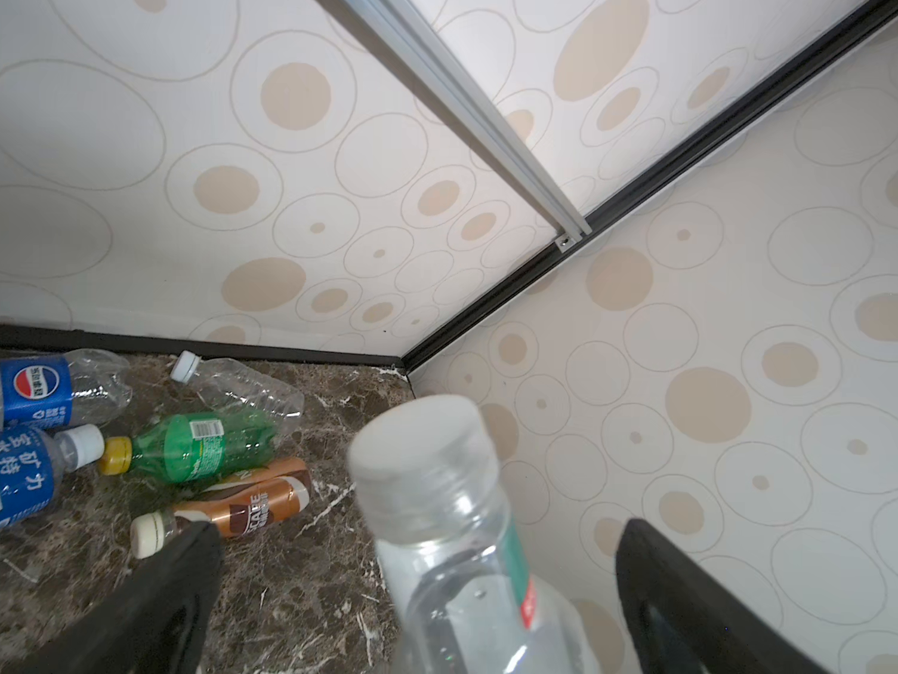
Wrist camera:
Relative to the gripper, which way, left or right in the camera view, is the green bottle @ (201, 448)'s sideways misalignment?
Left.

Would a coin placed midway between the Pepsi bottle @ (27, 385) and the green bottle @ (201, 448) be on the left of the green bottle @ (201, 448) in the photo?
Yes.

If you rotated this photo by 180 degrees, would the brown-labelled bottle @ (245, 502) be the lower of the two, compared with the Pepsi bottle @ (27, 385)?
No.

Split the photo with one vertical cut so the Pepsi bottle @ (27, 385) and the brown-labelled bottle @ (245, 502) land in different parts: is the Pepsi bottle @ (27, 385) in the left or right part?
Left.

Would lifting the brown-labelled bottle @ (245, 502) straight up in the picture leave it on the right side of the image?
No.

